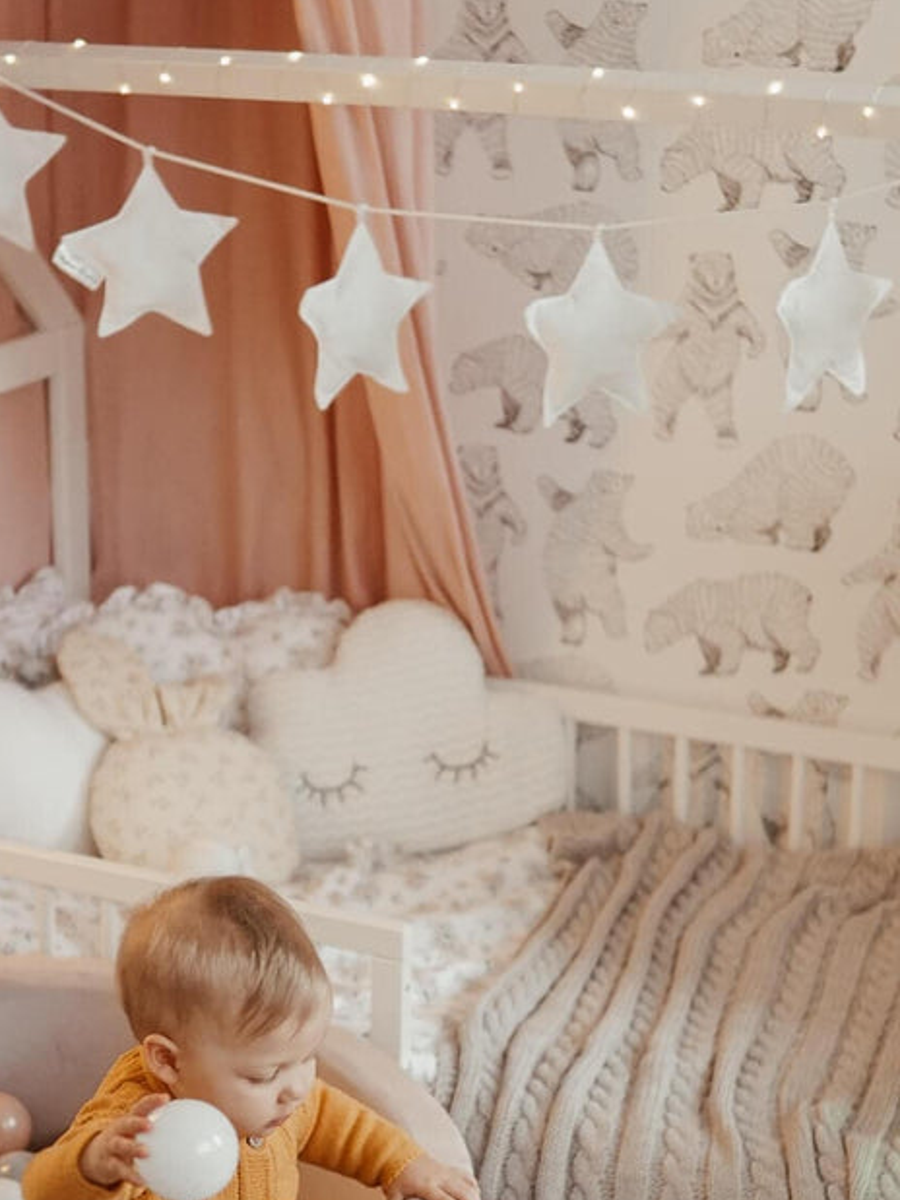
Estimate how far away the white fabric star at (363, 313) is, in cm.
270.5
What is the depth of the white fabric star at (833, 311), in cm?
246.3
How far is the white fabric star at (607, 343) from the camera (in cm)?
257.6
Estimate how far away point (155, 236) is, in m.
2.797
